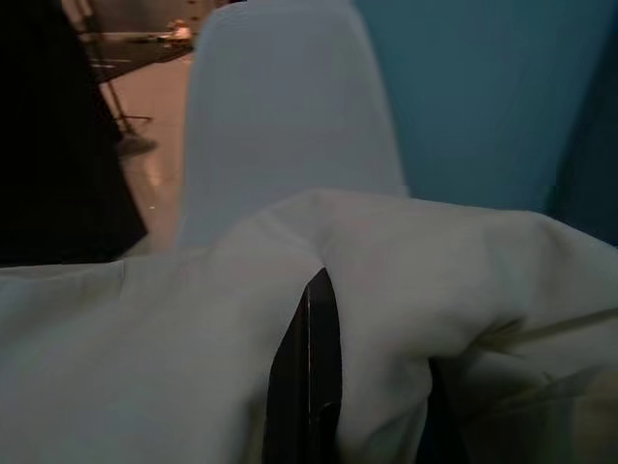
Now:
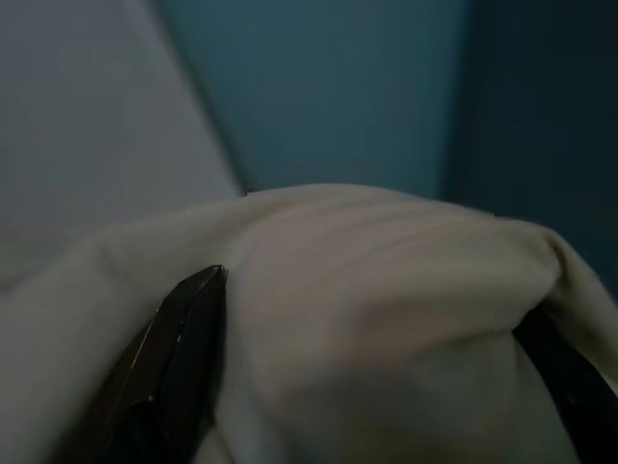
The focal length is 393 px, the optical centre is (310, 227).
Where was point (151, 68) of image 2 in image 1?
[375, 126]
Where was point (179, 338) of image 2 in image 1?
on the gripper
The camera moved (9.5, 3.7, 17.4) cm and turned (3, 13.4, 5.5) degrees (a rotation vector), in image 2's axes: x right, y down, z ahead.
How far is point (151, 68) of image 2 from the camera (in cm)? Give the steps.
Same point in image 1: (375, 126)
Lens distortion: small
With the camera's turn undone = (375, 126) rotated by (-3, -13.4, -5.5) degrees = (274, 147)
Shift in x = 274 − 151 = 123 px
Pixels from centre = 274 − 310 = -36 px
Depth = (focal length × move right − pixels from centre × move ahead) / shift = (393 × 9.5 − (-36) × 17.4) / 123 = (3733.5 − (-626.4)) / 123 = 4359.9 / 123 = 35.4 cm
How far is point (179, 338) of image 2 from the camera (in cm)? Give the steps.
Same point in image 1: it moves with the camera, so can't triangulate
Depth by eye ≈ 7.4 cm
